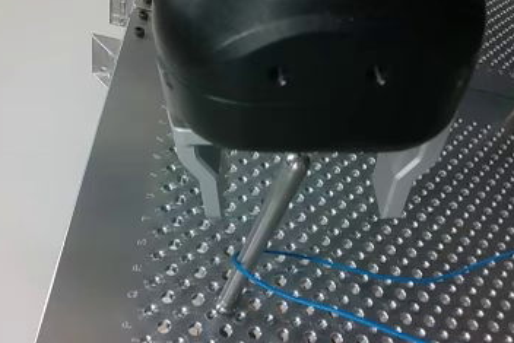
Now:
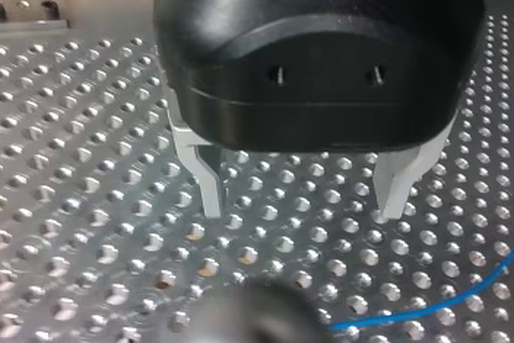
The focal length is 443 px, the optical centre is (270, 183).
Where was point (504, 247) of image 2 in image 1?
[460, 278]
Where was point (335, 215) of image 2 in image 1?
[358, 217]
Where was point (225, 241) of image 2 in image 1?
[291, 205]
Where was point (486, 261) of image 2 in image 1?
[442, 280]
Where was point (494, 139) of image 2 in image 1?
[491, 217]
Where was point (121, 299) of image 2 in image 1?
[231, 209]
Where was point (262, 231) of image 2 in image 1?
[313, 208]
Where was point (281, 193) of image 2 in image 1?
[332, 193]
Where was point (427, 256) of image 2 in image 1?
[405, 261]
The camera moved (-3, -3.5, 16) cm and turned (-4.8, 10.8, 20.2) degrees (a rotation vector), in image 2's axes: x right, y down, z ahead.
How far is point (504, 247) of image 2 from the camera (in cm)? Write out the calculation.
Same point in image 1: (460, 278)
Lens distortion: small
Without the rotation = (460, 278) rotated by (4.8, -10.8, -20.2) degrees = (381, 184)
Parallax in x = 381 - 504 = -123 px
Pixels from centre = 381 - 270 = 111 px
Depth = (focal length * move right - pixels from centre * move ahead) / parallax = (443 * (-3) - 111 * 16) / (-123) = (-1329 - 1776) / (-123) = -3105 / (-123) = 25.2 cm
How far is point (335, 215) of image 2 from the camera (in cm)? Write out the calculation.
Same point in image 1: (358, 217)
Lens distortion: small
Without the rotation = (358, 217) rotated by (4.8, -10.8, -20.2) degrees = (275, 163)
Parallax in x = 275 - 335 = -60 px
Pixels from centre = 275 - 270 = 5 px
Depth = (focal length * move right - pixels from centre * move ahead) / parallax = (443 * (-3) - 5 * 16) / (-60) = (-1329 - 80) / (-60) = -1409 / (-60) = 23.5 cm
